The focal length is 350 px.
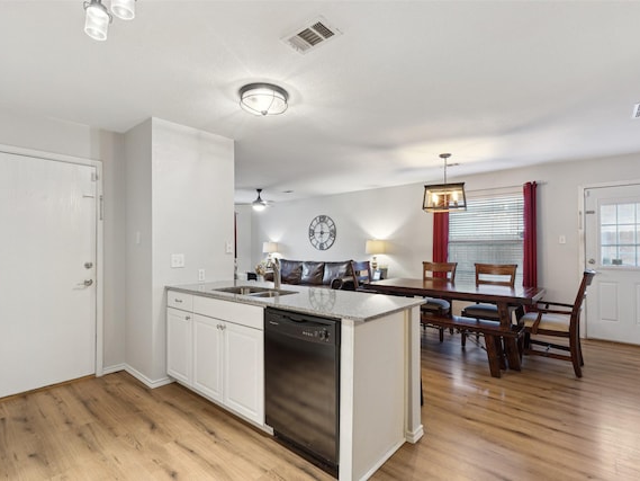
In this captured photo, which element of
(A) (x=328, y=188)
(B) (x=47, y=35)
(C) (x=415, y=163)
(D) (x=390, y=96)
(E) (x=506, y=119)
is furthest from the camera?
(A) (x=328, y=188)

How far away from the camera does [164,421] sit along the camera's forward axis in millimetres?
2443

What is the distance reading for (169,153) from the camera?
316 cm

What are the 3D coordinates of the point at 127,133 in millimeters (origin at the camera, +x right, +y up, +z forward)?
(-1910, 1061, 3434)

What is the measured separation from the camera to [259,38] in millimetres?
1928

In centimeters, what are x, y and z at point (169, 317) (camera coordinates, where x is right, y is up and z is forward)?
(-135, -68, 311)

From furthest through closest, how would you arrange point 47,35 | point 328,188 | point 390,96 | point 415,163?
point 328,188, point 415,163, point 390,96, point 47,35

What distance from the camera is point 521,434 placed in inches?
91.3

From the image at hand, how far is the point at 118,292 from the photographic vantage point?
135 inches

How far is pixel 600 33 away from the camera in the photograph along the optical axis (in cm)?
189

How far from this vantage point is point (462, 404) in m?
2.75

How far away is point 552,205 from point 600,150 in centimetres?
92

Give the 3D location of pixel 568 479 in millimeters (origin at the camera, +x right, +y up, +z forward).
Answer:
(1314, -1261, 1875)

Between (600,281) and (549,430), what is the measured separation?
10.3 feet

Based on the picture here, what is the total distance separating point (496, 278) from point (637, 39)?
3978 millimetres

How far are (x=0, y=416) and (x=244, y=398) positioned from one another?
1.84 m

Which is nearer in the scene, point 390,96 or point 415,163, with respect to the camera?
point 390,96

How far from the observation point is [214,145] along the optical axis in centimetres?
352

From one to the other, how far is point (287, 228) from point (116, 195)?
16.8 feet

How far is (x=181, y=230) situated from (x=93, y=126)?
4.26ft

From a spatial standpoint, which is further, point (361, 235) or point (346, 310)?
point (361, 235)

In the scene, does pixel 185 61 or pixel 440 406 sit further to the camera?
pixel 440 406

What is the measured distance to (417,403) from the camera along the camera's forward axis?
226 cm
